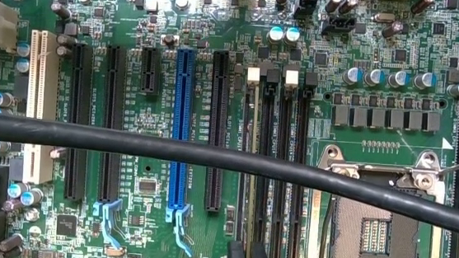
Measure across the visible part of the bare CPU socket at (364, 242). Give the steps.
Actual span: about 4.9 cm
Edge pixels: (332, 240), (415, 247)
Apparent span = sqrt((415 - 332)^2 + (247 - 240)^2) = 83 px
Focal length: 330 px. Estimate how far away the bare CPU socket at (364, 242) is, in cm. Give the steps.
Depth = focal length * actual span / apparent span = 330 * 4.9 / 83 = 19.5 cm
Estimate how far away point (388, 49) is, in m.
0.189
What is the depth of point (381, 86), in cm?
18.9
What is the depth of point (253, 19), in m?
0.192
